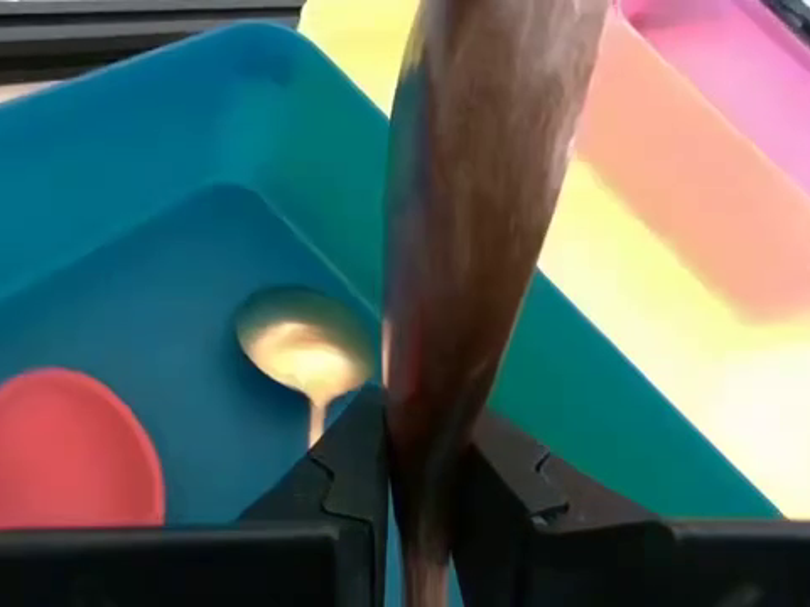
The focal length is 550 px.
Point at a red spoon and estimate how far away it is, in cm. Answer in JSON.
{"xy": [61, 454], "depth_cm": 14.7}
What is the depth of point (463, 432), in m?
0.072
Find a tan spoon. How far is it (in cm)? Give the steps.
Location: (301, 331)
Endpoints: (270, 289), (342, 393)
Apparent size = √((342 - 270)² + (393 - 289)²) = 126 px
True size ≈ 4.8 cm
Depth = focal length · true size / apparent size = 550 · 4.8 / 126 = 21.0 cm
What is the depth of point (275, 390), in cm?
19.1
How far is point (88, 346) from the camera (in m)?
0.175
